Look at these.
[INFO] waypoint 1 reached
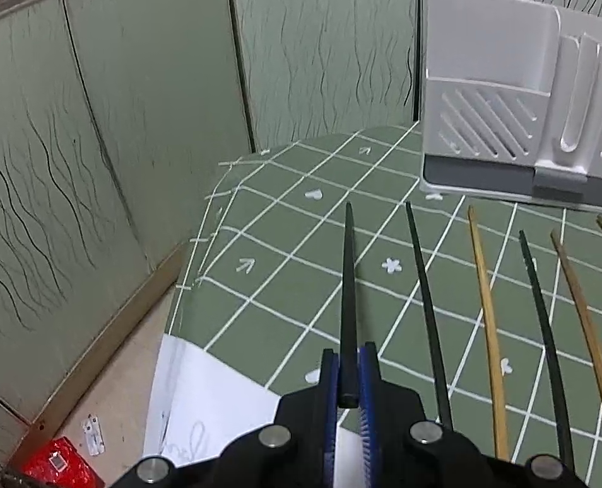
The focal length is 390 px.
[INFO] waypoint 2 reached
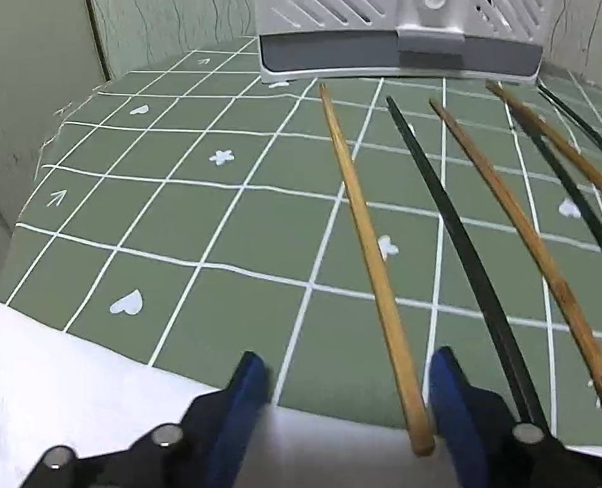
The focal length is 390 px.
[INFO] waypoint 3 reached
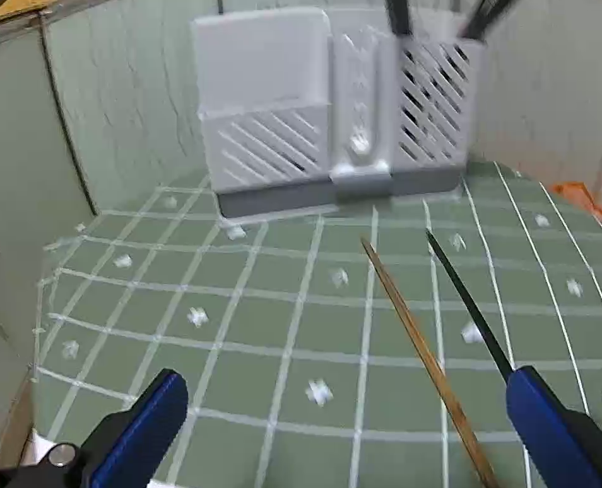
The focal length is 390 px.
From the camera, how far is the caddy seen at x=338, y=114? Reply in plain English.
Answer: About 31 cm from the camera.
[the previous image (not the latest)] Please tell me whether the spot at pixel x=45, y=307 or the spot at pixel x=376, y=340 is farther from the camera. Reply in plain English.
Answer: The farther one is the spot at pixel x=45, y=307.
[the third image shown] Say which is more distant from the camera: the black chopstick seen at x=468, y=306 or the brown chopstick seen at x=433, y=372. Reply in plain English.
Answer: Probably the black chopstick.
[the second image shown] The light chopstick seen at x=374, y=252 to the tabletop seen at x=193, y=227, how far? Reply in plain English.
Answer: Around 8 cm, point to point.
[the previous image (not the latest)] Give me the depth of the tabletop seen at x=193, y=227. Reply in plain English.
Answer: Depth: 18 cm.
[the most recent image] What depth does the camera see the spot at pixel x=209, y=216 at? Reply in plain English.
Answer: Its depth is about 38 cm.
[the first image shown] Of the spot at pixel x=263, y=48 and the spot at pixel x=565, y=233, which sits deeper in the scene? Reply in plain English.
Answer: The spot at pixel x=263, y=48, I'd say.
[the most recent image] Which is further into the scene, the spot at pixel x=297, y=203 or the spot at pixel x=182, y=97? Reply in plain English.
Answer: The spot at pixel x=182, y=97, by depth.
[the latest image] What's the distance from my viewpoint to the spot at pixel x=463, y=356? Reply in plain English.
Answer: Its depth is about 22 cm.
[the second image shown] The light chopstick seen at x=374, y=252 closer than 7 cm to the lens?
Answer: no
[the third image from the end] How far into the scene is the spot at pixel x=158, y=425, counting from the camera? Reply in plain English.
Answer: It's about 23 cm away.
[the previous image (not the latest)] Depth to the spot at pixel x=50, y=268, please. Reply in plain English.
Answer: 17 cm from the camera.
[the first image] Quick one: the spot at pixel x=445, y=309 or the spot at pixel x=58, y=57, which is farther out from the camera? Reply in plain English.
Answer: My answer is the spot at pixel x=58, y=57.
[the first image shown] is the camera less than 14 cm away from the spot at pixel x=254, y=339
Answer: no
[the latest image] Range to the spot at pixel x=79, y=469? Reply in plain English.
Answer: Somewhere near 6 cm.
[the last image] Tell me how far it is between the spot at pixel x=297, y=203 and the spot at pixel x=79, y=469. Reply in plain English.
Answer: Somewhere around 30 cm.
